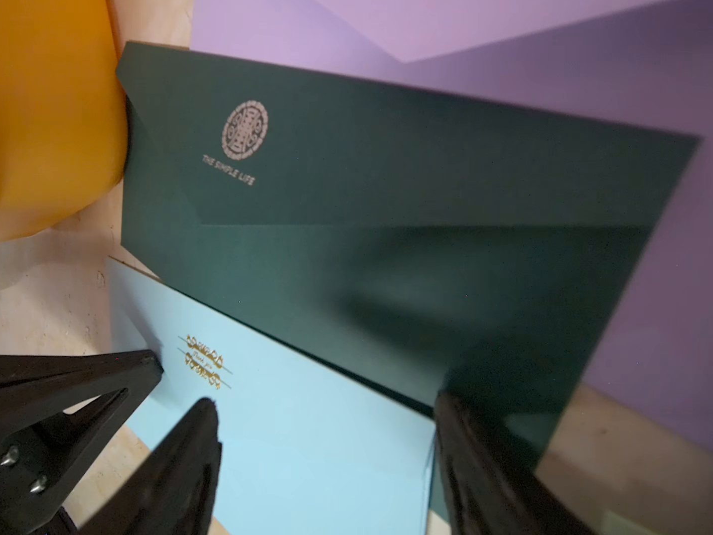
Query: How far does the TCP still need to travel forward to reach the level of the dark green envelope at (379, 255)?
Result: About 2.6 cm.
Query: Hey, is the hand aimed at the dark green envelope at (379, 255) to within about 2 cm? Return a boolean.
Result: False
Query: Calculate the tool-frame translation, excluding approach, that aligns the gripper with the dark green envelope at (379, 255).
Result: Right by 1.5 cm, up by 3.3 cm.
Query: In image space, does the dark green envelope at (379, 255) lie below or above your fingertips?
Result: Above.
